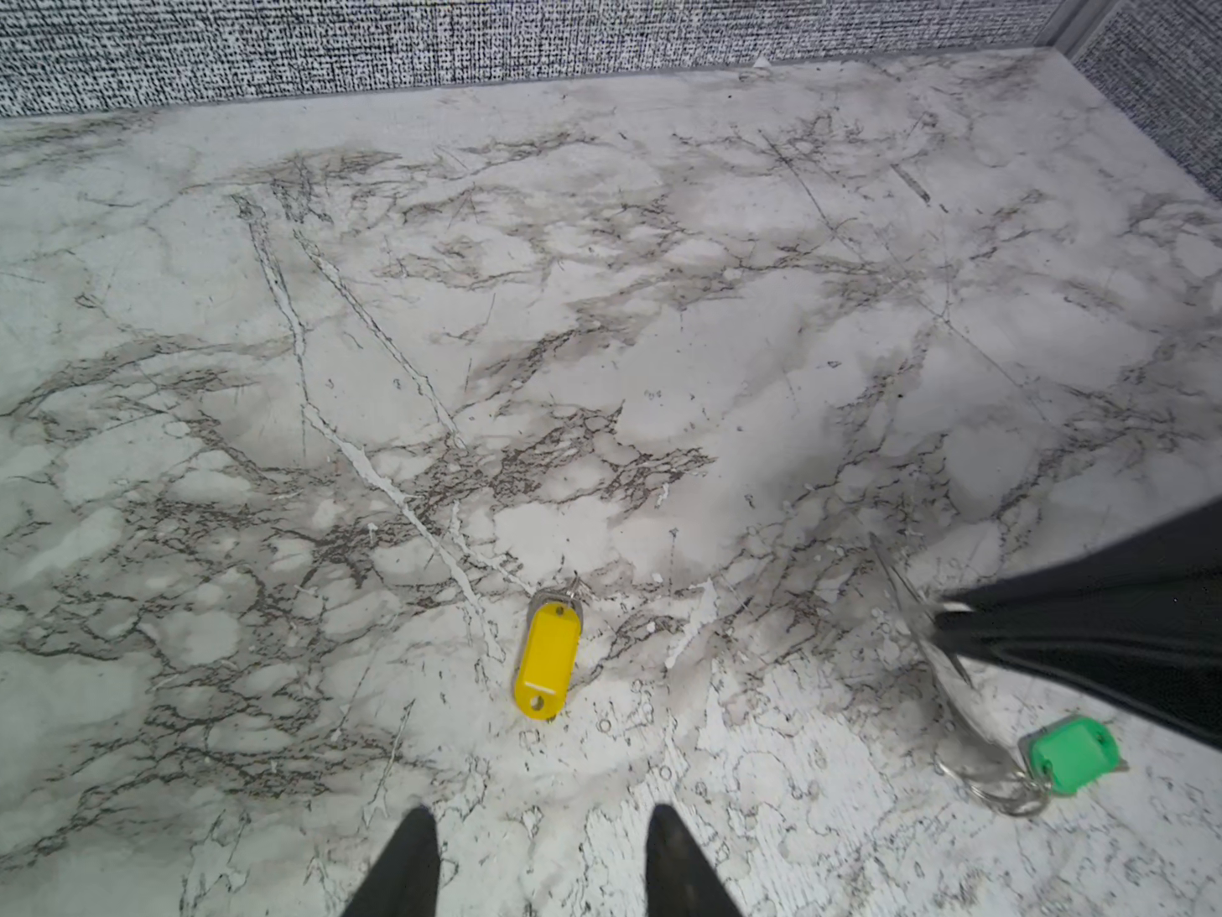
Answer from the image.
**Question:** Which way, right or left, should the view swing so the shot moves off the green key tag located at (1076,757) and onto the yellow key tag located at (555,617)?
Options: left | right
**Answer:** left

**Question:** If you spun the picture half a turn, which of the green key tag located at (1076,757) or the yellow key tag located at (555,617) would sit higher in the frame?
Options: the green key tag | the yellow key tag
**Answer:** the green key tag

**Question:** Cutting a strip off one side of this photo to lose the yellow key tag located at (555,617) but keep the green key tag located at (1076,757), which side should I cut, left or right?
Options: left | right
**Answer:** left

